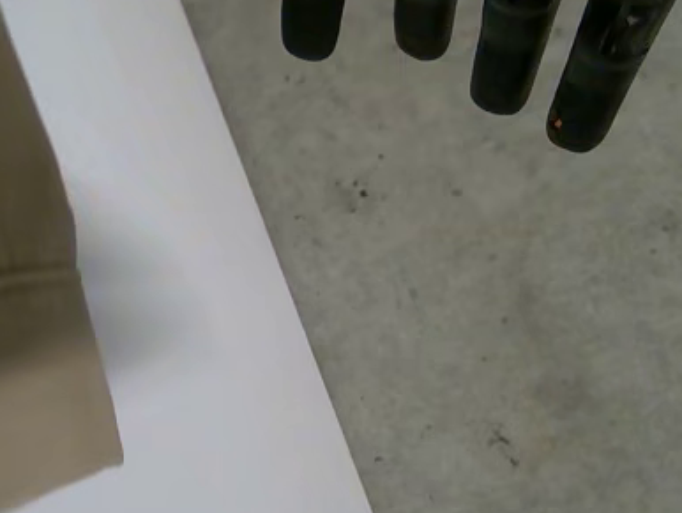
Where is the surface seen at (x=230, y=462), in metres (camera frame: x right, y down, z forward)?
(-0.049, 0.092, 0.304)

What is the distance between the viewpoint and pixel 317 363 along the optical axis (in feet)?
1.715

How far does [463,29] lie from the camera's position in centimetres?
50.5

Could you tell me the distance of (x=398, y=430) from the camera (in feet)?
1.678

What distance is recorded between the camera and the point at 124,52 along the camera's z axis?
1.232 feet

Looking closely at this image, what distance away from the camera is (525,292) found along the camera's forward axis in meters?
0.496

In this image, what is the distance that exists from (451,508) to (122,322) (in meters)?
0.333

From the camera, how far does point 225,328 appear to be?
0.364m

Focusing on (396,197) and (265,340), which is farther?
(396,197)

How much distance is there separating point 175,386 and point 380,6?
1.133ft

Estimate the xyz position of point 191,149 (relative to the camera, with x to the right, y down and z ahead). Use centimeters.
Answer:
(-9.1, -6.5, 42.4)

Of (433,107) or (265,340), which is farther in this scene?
(433,107)

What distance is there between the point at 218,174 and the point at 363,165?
4.48 inches

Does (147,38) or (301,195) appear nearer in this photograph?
(147,38)

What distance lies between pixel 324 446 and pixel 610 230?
241mm

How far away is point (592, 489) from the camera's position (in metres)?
0.484

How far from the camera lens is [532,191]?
1.626 feet

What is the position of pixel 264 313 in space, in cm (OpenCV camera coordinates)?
(-4.9, 3.7, 43.9)

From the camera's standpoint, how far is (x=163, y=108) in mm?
402

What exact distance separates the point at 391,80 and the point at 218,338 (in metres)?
0.257

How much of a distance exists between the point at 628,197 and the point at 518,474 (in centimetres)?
20.5
